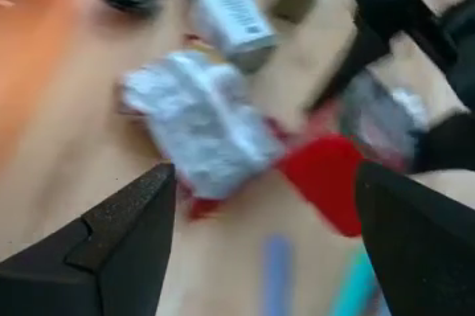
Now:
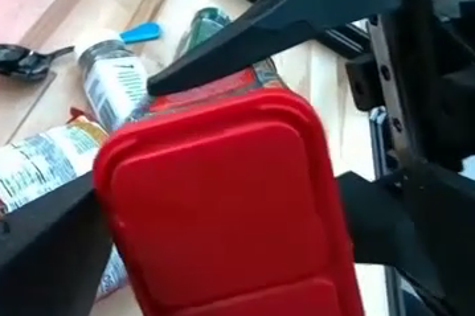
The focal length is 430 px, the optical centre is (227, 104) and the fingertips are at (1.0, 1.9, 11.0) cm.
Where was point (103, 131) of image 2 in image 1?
[218, 51]
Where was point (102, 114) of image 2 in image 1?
[214, 36]
